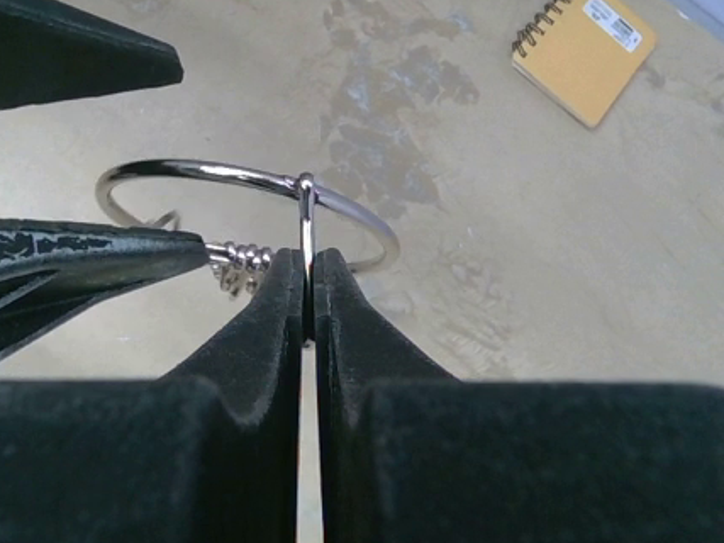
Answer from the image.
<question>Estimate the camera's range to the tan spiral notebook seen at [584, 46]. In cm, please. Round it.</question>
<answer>50 cm</answer>
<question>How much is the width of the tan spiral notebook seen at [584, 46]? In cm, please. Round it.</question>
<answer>8 cm</answer>
